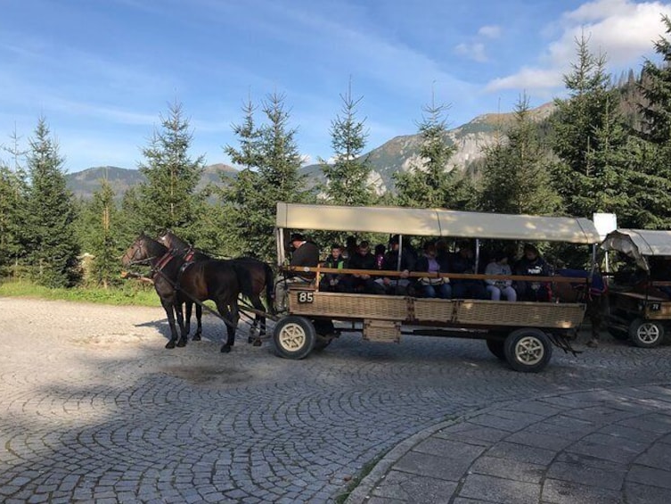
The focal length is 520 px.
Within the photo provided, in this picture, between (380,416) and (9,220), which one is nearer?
(380,416)

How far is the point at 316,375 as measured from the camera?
27.0ft

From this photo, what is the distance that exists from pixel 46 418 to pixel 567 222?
327 inches

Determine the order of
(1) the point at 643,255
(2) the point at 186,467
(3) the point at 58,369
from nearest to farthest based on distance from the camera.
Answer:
1. (2) the point at 186,467
2. (3) the point at 58,369
3. (1) the point at 643,255

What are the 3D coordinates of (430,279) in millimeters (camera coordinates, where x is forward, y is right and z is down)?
(9241, 1691, 491)

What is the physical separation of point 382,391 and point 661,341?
321 inches

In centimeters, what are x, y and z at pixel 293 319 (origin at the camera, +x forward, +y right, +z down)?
(927, -75, 122)

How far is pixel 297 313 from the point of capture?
29.9ft

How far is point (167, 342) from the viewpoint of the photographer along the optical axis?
1066cm

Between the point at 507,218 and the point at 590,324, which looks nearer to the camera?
the point at 507,218

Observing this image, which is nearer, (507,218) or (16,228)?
(507,218)

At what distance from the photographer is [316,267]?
9.47 meters

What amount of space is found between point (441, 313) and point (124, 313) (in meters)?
9.65

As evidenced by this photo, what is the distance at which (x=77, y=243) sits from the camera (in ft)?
76.3

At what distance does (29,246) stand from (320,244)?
15432mm

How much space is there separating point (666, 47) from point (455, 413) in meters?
15.5

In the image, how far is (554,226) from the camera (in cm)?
888

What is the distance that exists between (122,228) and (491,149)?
1666 cm

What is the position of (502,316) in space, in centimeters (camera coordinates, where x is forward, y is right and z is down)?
(884, 282, 109)

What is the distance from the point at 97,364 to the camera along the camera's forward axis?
8551mm

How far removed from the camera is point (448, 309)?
881cm

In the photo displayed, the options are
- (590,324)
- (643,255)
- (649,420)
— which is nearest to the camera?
(649,420)

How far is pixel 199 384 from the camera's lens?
7561 mm
